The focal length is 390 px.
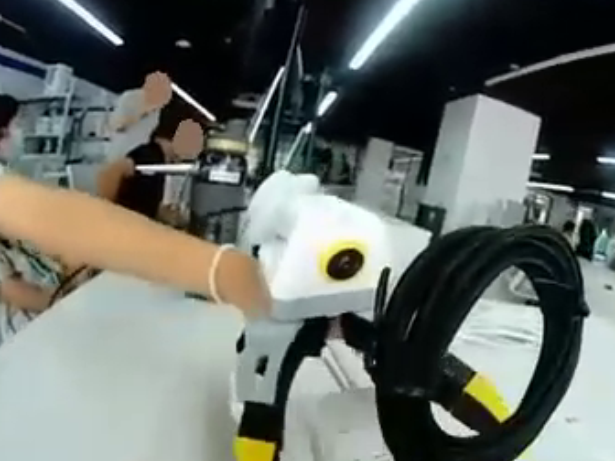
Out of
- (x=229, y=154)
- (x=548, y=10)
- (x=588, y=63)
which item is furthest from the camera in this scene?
(x=588, y=63)

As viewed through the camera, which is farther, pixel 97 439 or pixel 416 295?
pixel 97 439

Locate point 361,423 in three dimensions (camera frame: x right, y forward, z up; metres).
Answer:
(0.034, 0.245, -0.134)

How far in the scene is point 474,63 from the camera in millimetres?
3694

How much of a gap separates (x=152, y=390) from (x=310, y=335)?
0.162m

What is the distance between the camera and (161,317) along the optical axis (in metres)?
0.447

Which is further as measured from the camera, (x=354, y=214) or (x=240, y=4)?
(x=240, y=4)

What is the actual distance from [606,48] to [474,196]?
7.545 feet

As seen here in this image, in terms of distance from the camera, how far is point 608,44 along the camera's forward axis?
87.15 inches

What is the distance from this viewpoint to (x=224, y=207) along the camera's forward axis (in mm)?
518

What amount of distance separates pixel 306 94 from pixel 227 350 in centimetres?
159.0

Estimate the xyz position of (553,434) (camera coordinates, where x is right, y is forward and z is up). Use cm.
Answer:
(23.1, 27.6, -19.2)

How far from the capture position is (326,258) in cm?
21.2

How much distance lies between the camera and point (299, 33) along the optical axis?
104.7 cm

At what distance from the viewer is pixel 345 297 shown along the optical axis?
0.223m

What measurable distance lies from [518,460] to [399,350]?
0.834 ft

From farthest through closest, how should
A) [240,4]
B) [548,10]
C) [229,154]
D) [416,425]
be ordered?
[240,4], [548,10], [229,154], [416,425]

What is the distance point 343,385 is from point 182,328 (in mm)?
199

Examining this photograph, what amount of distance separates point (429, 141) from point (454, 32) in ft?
6.244

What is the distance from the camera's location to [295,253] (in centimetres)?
21.0

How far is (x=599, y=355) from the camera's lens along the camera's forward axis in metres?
0.506

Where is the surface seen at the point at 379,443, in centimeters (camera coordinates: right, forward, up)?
(4.3, 22.1, -13.8)

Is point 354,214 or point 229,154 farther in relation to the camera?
point 229,154
